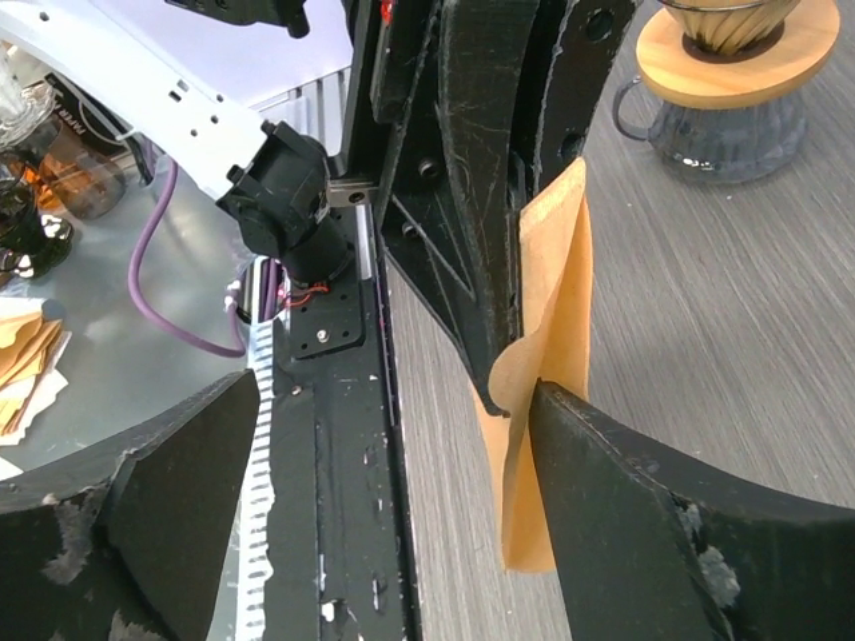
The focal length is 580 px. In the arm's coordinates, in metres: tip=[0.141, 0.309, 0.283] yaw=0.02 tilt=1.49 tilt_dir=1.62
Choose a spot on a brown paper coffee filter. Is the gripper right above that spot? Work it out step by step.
Brown paper coffee filter: pixel (549, 354)
Spot straight below the gripper: (540, 579)
Error right in the picture ≈ 0.040 m
Error up in the picture ≈ 0.010 m
Picture right, in the arm's axes = (cos(yaw), sin(yaw)) = (cos(0.02), sin(0.02)) = (1.000, 0.020)
Picture up, in the arm's axes = (-sin(yaw), cos(yaw)) = (-0.020, 1.000)
Move = error right × picture right + error up × picture up = 0.040 × (1.000, 0.020) + 0.010 × (-0.020, 1.000) = (0.040, 0.011) m
New position = tip + move = (0.141, 0.309) + (0.040, 0.011) = (0.181, 0.320) m
Length of the move = √(0.040² + 0.011²) = 0.041 m
Lined up (within 0.02 m)? 0.041 ≥ 0.02, so no
